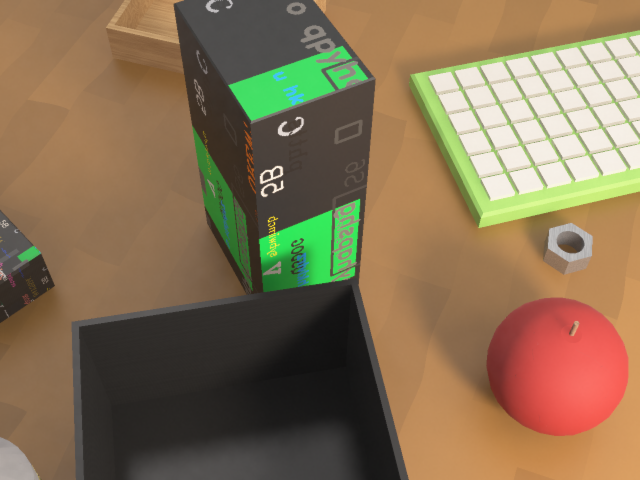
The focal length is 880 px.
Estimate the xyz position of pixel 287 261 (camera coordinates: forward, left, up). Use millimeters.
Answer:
(455, 17, -11)

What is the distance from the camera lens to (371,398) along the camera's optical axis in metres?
0.41

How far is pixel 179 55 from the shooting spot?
60.9 cm

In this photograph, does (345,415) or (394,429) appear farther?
(345,415)

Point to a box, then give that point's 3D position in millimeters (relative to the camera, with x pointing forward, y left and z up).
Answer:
(278, 138), at (379, 18, 44)

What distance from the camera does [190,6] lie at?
40.6 cm

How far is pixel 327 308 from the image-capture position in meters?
0.43

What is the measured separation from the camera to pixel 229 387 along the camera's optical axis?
0.47 m

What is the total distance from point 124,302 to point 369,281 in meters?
0.14

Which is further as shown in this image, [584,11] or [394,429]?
[584,11]

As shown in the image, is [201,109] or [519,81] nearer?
[201,109]

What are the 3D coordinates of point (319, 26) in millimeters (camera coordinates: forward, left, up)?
(399, 0, 97)

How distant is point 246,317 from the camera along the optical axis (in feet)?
1.39

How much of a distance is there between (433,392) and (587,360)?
0.09 metres

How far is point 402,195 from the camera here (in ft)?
1.83

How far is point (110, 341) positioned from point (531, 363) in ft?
0.66

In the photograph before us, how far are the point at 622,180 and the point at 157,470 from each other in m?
0.33

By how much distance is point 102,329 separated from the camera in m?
0.41
